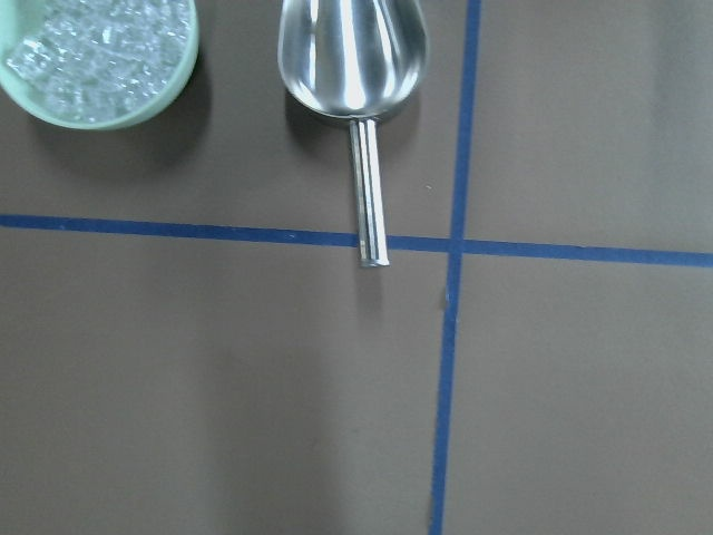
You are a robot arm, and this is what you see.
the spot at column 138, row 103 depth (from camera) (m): 0.335
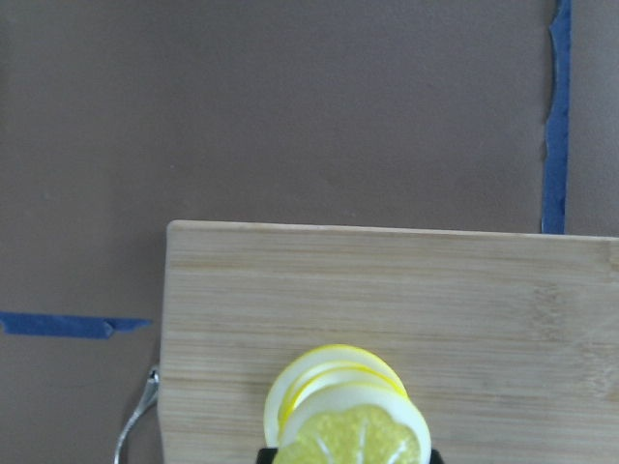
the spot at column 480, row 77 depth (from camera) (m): 0.201
